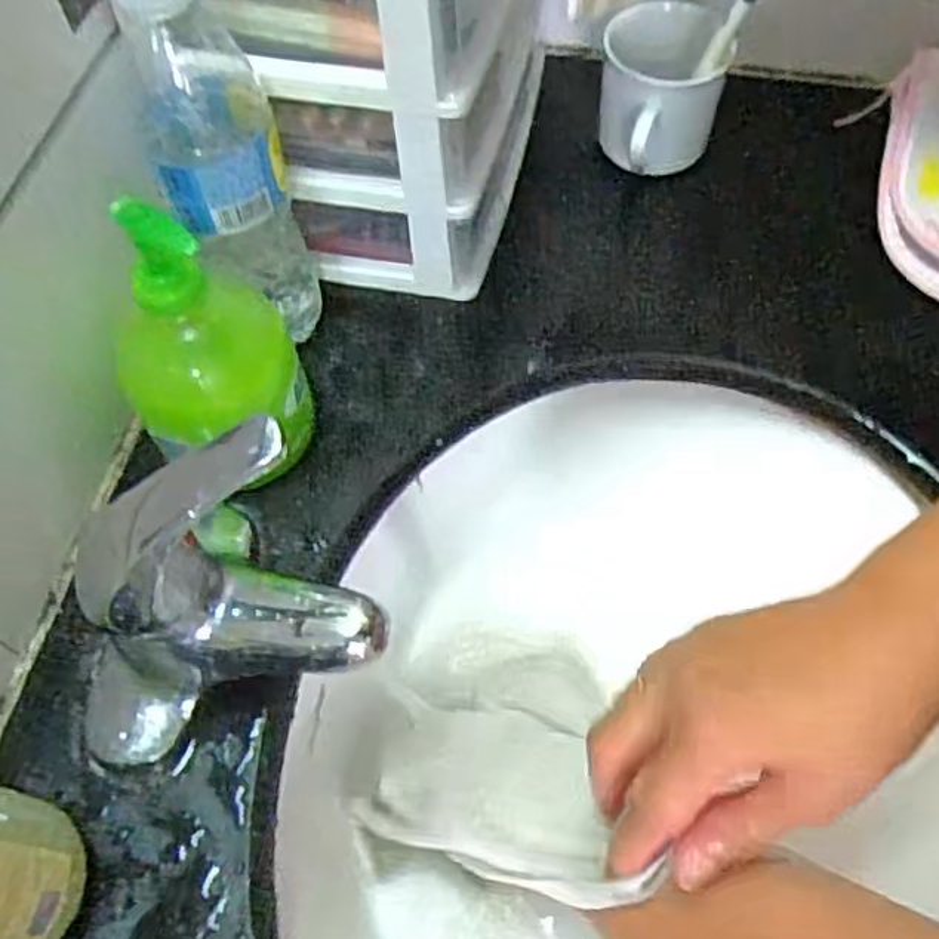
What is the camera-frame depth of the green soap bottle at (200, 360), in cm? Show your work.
Edge pixels: (126, 197), (260, 486)
Real span across the view ≈ 14.9 cm
Apparent span = √((260 − 126)² + (486 − 197)²) = 319 px
Focal length ≈ 870 px
Depth = focal length × real span ÷ apparent span = 870 × 14.9 ÷ 319 = 40.6 cm
